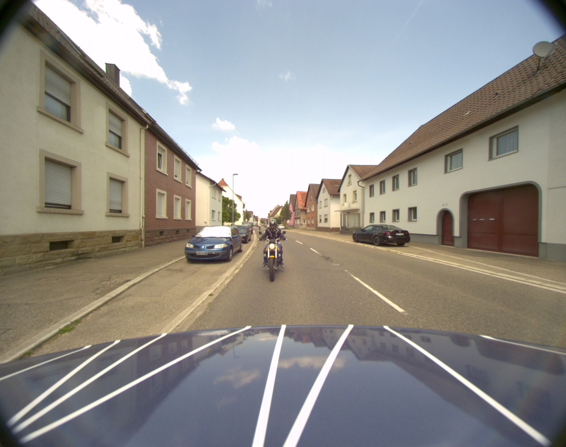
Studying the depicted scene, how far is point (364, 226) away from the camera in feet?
71.3

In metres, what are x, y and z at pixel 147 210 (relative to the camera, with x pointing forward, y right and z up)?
(11.39, -7.83, 0.84)

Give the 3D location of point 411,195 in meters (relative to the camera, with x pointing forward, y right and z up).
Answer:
(14.50, 9.27, 2.19)

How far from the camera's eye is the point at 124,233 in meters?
9.44

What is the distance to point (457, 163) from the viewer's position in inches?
443

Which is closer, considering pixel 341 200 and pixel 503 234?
pixel 503 234

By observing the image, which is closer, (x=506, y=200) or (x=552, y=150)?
(x=552, y=150)

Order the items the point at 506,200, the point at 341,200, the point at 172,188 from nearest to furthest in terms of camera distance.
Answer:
1. the point at 506,200
2. the point at 172,188
3. the point at 341,200

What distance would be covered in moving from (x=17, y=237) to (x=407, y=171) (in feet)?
64.0

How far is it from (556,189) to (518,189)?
57.5 inches

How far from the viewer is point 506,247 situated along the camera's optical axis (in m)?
8.85

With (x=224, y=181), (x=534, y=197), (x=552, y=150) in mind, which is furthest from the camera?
(x=224, y=181)

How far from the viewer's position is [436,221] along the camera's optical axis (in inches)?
485

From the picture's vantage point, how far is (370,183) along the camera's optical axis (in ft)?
66.2

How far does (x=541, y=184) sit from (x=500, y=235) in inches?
104

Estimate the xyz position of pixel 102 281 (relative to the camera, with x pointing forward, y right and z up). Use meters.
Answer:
(5.31, -4.86, -1.49)

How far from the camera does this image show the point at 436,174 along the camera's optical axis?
12.3 meters

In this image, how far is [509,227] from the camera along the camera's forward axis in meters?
8.75

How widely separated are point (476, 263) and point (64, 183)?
1499 cm

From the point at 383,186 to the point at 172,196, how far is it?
58.6 feet

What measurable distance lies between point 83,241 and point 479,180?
17.3 metres

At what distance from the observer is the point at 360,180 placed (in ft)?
74.3
